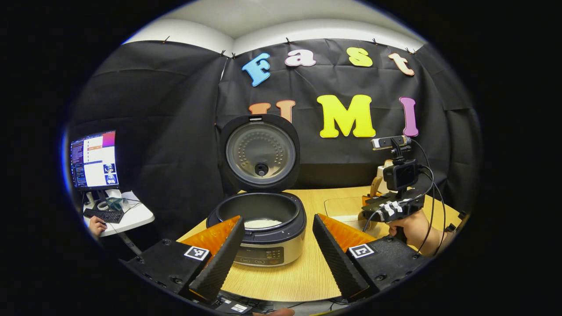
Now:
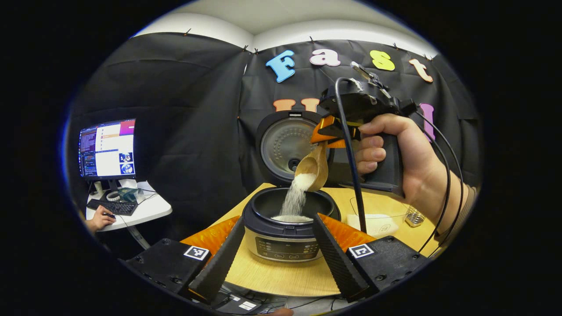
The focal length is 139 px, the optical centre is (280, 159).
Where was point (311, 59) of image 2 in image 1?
[287, 61]
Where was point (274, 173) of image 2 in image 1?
[242, 179]
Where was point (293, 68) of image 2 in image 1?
[268, 71]
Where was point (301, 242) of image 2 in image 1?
[261, 248]
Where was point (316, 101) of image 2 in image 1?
[291, 102]
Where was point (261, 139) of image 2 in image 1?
[225, 145]
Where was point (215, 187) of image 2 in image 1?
[197, 195]
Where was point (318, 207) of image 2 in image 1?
[285, 211]
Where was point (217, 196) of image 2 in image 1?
[200, 203]
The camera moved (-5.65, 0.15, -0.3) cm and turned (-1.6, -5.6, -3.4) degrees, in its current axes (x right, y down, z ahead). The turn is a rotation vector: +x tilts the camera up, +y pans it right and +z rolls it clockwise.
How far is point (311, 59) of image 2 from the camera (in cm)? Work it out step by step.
Match in image 1: (287, 61)
Lens distortion: too large to triangulate
Depth by eye ≈ 71.4 cm
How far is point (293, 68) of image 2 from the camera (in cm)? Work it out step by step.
Match in image 1: (268, 71)
Lens distortion: too large to triangulate
Depth by eye ≈ 78.5 cm
